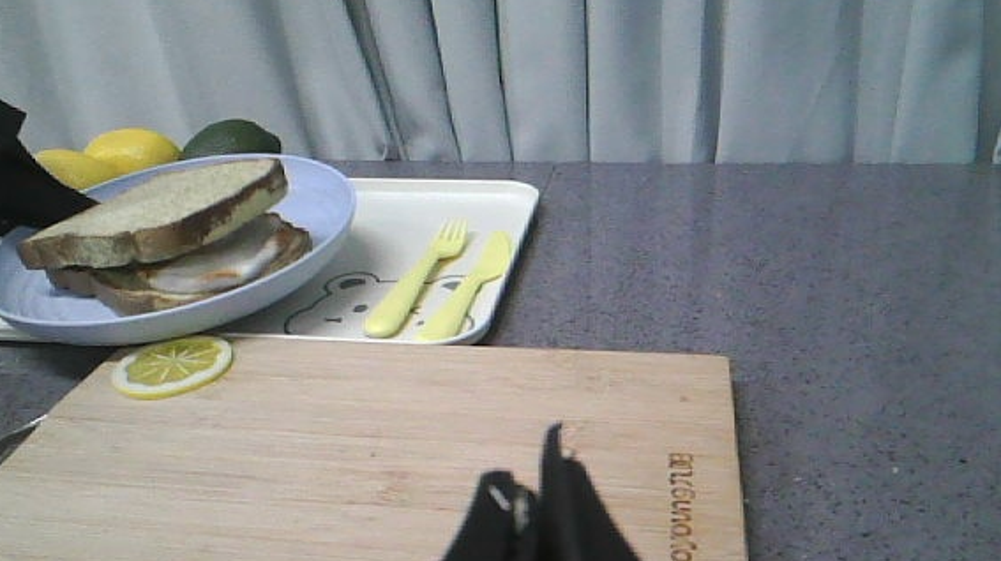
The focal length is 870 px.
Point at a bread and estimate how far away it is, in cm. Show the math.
Location: (184, 209)
Endpoints: (37, 267), (283, 169)
Apparent size = sqrt((283 - 37)**2 + (267 - 169)**2) = 265 px
True size ~ 15.5 cm
Depth = focal length * true size / apparent size = 870 * 15.5 / 265 = 50.9 cm
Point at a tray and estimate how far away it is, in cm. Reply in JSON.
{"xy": [401, 210], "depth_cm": 68.3}
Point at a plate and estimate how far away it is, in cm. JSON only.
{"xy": [318, 205], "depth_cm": 59.5}
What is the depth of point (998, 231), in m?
0.608
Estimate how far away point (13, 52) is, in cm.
83.0
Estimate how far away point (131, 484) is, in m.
0.373
